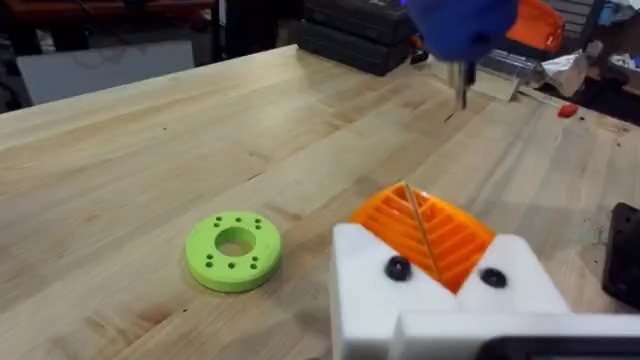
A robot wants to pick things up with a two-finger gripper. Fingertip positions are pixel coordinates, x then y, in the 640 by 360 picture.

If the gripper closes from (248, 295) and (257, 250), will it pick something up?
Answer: No

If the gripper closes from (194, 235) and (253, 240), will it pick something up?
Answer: No

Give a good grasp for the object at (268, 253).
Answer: [[232, 252], [256, 302]]

